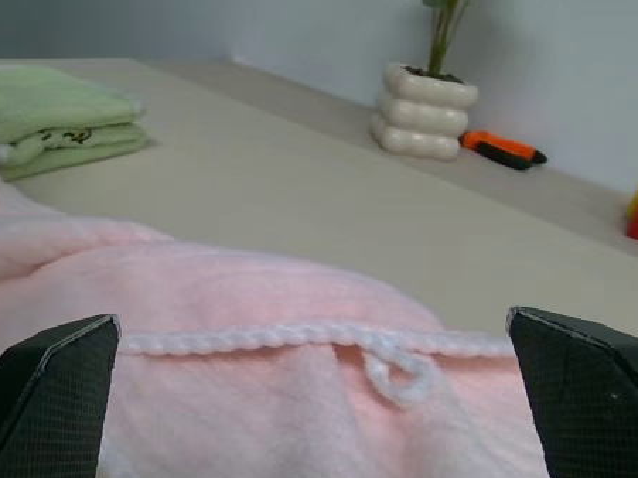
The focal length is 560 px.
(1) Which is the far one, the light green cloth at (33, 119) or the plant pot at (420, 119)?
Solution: The more distant is the plant pot.
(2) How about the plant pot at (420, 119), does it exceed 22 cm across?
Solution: No.
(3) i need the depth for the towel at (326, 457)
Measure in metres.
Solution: Roughly 0.198 m.
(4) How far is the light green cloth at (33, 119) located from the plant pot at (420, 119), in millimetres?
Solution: Looks like 393 mm.
